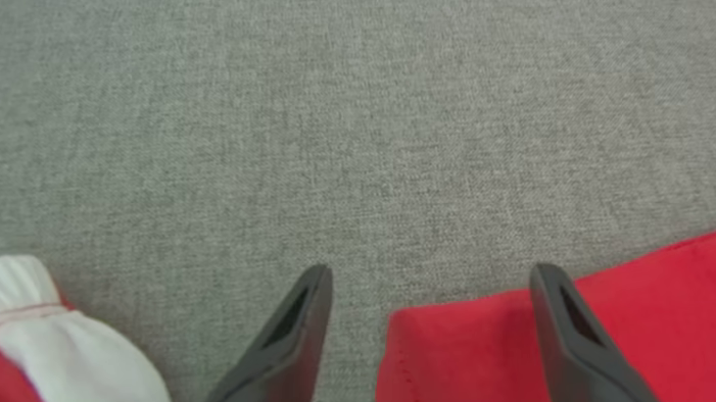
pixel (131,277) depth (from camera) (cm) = 12.2
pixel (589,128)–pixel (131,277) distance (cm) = 12.5
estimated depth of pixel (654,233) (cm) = 11.9
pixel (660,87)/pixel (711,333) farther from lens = pixel (660,87)
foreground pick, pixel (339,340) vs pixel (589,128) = pixel (339,340)
